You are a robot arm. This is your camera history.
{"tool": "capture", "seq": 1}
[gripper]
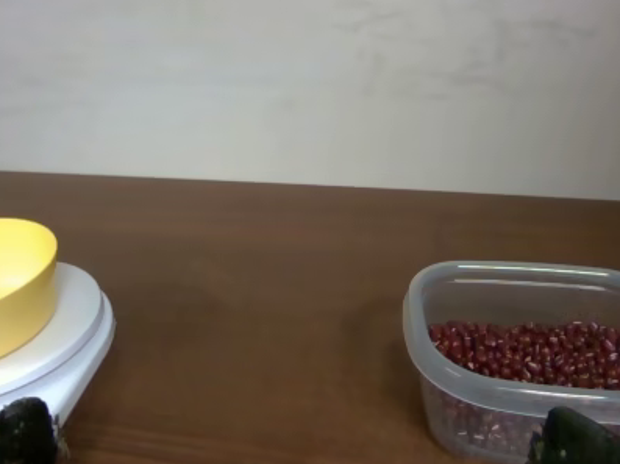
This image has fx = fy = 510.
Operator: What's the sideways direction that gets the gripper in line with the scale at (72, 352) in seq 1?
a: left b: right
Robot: a: left
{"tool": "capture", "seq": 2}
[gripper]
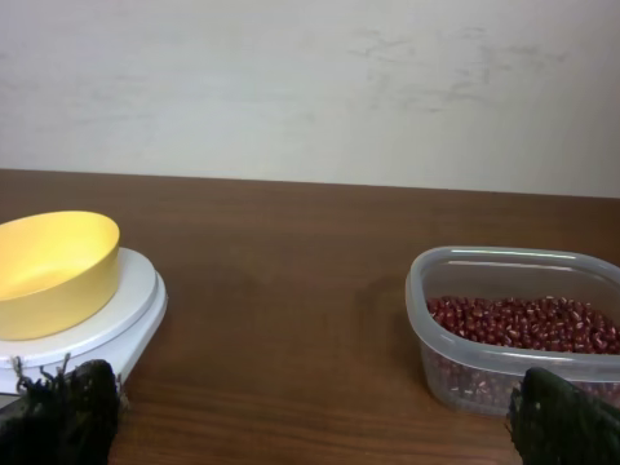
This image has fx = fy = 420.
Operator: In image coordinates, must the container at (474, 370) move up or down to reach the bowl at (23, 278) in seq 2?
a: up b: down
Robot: a: up
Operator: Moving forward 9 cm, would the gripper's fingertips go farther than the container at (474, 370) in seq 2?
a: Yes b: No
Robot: b: No
